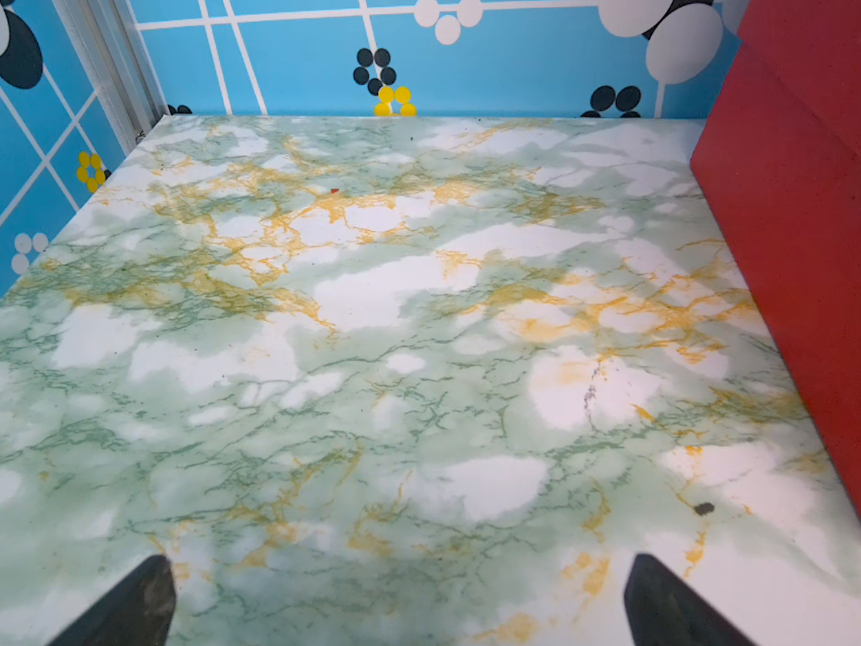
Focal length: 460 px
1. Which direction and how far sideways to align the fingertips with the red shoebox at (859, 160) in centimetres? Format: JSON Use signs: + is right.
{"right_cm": 18.2}
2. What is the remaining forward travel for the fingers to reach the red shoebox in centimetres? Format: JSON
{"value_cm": 12.3}
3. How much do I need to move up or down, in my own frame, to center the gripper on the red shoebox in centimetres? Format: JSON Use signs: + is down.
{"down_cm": -5.8}
